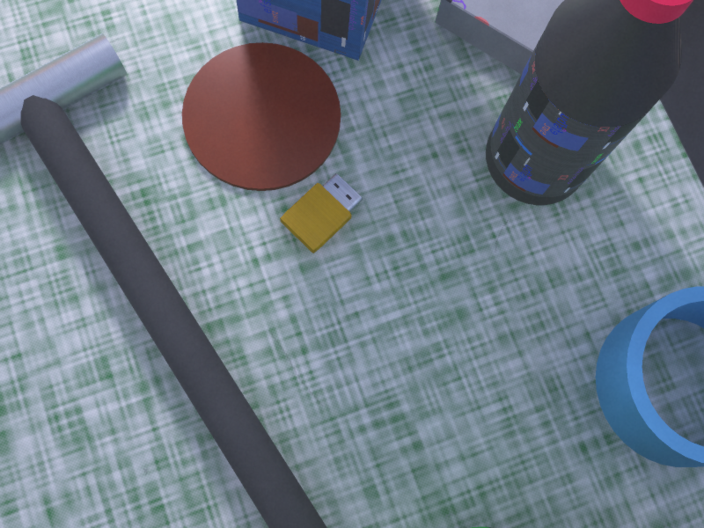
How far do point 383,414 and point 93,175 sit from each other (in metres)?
0.208

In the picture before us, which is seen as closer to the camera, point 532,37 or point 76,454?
point 76,454

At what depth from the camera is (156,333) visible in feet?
1.468

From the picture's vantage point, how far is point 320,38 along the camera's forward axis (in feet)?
1.662

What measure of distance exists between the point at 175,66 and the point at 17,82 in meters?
0.091

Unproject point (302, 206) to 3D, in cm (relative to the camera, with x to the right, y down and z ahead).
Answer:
(-2.9, -3.3, 48.4)

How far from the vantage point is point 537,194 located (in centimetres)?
48.4

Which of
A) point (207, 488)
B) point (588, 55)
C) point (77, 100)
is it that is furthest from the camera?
point (77, 100)

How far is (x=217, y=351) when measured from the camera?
468mm

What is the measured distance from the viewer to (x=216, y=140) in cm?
49.6

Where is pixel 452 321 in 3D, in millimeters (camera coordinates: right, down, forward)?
(57, 33, 480)

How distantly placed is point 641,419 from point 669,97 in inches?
38.87

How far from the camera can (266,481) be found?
42.8cm

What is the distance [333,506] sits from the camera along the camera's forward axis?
45.1cm

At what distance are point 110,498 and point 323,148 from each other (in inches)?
9.00

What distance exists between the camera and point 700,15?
1.328m

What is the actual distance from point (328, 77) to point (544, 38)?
0.534 ft

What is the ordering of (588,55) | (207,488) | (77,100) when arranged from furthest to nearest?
(77,100) → (207,488) → (588,55)

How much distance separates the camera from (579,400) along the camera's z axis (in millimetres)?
472

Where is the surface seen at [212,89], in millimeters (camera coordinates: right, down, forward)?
(-84, -105, 504)

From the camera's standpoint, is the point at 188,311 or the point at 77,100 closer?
the point at 188,311

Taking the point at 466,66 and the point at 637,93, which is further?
the point at 466,66

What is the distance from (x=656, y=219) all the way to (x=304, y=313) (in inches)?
8.55
